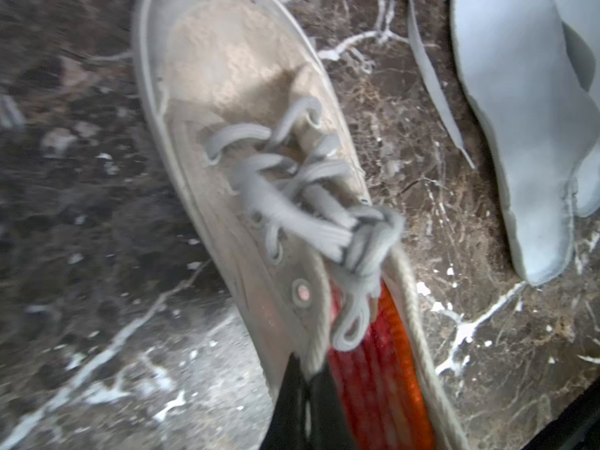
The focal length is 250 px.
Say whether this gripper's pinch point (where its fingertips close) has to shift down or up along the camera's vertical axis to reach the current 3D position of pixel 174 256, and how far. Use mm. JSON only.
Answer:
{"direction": "up", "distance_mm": 31}

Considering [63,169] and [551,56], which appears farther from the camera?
[551,56]

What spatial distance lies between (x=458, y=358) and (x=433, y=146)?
156mm

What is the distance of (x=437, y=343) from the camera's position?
19.3 centimetres

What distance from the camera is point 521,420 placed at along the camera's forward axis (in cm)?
21.4

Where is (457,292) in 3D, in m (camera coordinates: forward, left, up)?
(0.197, -0.123, -0.049)

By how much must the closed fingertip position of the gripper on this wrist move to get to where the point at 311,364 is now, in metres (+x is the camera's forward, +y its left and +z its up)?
(-0.016, -0.003, 0.007)

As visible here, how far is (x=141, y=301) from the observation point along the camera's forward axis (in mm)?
145

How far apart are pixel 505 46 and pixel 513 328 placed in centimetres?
21.1

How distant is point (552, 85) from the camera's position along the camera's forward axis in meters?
0.186

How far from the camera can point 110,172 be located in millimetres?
141

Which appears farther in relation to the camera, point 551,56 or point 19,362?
point 551,56

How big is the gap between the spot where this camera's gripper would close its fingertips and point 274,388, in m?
0.017

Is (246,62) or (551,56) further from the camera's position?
(551,56)

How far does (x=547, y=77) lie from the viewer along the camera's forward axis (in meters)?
0.187

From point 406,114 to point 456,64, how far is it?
0.201 ft

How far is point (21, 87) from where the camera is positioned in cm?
13.0

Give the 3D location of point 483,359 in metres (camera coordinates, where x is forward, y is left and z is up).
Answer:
(0.204, -0.147, -0.101)

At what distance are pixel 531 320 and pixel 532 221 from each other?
0.275ft

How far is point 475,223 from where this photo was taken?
20.1 cm

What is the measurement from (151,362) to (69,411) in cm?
4.4

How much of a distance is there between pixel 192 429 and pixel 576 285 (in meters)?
0.329

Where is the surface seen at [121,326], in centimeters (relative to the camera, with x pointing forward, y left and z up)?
(14.3, 10.0, -5.3)

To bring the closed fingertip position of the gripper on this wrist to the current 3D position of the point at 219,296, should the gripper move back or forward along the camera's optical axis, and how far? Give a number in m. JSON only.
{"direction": "forward", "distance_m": 0.059}

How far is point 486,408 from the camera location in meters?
0.204
